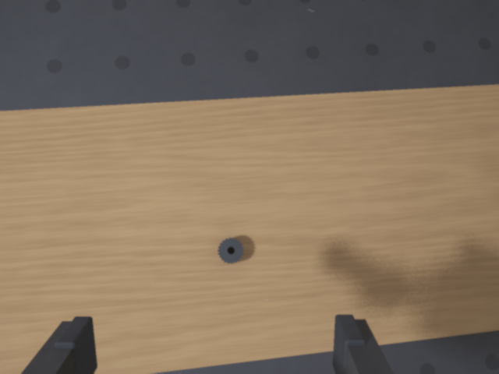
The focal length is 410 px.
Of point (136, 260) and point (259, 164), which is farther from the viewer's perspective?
point (259, 164)

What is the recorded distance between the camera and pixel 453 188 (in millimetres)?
354

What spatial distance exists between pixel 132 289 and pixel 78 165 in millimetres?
107

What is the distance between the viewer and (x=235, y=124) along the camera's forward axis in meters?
0.346

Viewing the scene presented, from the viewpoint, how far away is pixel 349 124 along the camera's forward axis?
1.167ft

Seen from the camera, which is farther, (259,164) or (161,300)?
(259,164)

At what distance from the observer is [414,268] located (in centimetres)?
33.7

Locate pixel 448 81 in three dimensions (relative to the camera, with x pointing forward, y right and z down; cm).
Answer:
(37.3, 18.1, -9.6)

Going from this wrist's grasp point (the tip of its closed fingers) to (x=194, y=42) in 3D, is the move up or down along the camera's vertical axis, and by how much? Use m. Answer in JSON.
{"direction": "up", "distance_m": 0.175}

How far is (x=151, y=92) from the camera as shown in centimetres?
34.5

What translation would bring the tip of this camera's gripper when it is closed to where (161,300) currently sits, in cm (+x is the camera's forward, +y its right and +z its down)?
(18.7, -5.7, 3.9)

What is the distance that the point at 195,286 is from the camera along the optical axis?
31.8cm

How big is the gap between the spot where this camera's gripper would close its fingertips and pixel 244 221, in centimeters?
20.5

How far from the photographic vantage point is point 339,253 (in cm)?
33.4

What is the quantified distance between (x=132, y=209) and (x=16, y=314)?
0.370ft

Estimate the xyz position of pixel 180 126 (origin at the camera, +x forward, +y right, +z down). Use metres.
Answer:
(0.341, -0.058, -0.050)

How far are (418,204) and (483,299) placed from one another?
9.3 centimetres

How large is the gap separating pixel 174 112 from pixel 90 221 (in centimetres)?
11.1

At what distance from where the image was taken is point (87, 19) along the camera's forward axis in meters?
0.352

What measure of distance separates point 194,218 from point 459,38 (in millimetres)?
297

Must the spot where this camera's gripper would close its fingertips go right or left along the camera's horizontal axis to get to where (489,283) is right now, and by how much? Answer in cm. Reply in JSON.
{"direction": "right", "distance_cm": 21.1}

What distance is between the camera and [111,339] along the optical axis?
30.6cm

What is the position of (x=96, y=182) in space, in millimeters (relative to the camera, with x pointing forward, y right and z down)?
(326, -122, -4)

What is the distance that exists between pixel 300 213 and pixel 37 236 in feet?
0.679
